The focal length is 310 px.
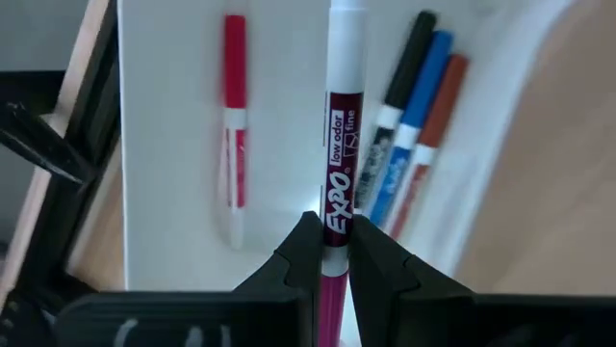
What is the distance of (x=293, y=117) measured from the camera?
175 millimetres

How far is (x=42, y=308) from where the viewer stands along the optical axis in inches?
8.86

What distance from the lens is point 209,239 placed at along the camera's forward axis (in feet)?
0.629

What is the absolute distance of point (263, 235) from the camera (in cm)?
20.1

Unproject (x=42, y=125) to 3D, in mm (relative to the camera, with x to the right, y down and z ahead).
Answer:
(-153, -29, 176)

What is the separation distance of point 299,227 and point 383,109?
95 mm

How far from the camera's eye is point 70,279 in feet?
0.775

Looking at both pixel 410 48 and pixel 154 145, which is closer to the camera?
pixel 154 145

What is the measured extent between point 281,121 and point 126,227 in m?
0.094

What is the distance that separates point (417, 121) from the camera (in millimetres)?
159

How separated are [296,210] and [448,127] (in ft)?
0.320

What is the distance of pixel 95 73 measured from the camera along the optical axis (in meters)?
0.172

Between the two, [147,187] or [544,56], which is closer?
[147,187]

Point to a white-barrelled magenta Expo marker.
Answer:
(339, 145)

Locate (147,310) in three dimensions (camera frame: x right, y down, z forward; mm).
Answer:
(-18, 15, 34)

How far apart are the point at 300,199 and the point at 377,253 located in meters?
0.116

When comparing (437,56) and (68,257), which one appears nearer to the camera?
(437,56)

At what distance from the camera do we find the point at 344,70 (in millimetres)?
76
